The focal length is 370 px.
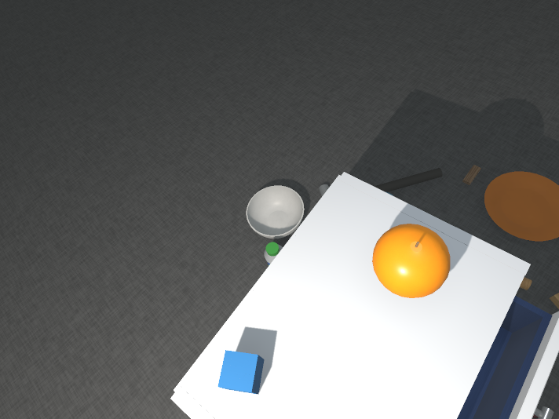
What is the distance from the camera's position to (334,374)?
0.406 metres

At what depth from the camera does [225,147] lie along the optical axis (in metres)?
1.155

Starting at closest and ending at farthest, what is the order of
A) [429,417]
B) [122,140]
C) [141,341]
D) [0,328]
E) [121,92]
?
[429,417]
[141,341]
[0,328]
[122,140]
[121,92]

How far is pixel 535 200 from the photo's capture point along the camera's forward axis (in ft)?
3.008

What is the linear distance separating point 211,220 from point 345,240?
0.612 m

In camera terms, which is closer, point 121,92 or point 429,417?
point 429,417

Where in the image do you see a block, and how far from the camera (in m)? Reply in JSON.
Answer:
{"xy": [471, 175], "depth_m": 0.970}

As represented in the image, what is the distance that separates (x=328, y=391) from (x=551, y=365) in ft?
0.798

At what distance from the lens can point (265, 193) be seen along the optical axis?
0.998 metres

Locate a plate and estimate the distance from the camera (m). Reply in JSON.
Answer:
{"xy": [529, 205], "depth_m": 0.912}

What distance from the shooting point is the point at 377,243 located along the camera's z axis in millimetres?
420

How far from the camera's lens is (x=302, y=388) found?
0.404 m

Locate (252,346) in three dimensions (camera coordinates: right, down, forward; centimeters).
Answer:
(-3.2, 16.1, 43.4)

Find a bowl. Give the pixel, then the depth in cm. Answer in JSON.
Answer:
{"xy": [275, 212], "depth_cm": 101.0}

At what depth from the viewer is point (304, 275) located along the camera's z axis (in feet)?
1.534

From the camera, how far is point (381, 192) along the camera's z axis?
20.05 inches

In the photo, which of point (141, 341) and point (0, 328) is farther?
point (0, 328)

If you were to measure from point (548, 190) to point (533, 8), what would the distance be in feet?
2.508

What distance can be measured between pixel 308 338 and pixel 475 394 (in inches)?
10.09

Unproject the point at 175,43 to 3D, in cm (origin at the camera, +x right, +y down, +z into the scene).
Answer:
(-40.6, -64.9, 145.8)
